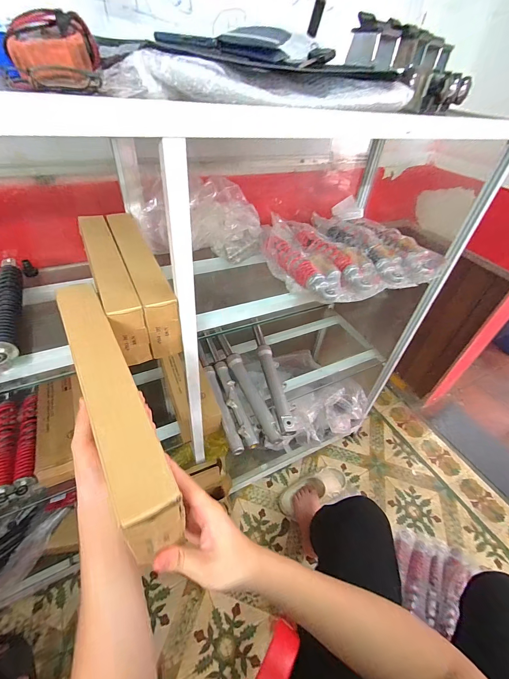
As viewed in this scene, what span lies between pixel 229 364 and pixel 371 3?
98.5 cm

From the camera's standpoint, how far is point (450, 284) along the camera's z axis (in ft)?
3.865

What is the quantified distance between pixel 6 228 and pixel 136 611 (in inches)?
30.88

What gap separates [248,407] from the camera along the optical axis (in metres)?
0.860

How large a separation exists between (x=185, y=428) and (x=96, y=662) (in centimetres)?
46.0

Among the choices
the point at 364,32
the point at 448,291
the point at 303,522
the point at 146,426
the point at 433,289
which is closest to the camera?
the point at 146,426

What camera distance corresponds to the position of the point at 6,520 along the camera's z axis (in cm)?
85.0

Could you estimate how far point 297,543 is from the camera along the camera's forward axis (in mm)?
1026

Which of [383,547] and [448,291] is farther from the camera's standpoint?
[448,291]

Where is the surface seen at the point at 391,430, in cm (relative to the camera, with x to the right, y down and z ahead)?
(64.7, 42.8, 139.0)

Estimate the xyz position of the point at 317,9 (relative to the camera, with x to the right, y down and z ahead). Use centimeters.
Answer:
(12.2, -64.0, 57.1)

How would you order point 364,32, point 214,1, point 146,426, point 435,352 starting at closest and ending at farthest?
point 146,426
point 364,32
point 214,1
point 435,352

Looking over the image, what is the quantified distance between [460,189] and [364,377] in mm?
737

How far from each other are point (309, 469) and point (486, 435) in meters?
0.897

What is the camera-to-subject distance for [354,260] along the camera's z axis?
0.731 m

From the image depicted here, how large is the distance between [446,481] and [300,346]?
0.824 metres

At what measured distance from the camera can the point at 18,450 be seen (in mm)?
699

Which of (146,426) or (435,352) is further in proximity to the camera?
(435,352)

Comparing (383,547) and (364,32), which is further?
(383,547)

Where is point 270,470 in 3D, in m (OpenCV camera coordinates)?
(0.065, 0.548, 1.228)

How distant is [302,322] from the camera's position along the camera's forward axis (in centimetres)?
125.8

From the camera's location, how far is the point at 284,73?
17.33 inches

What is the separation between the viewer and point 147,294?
1.539ft
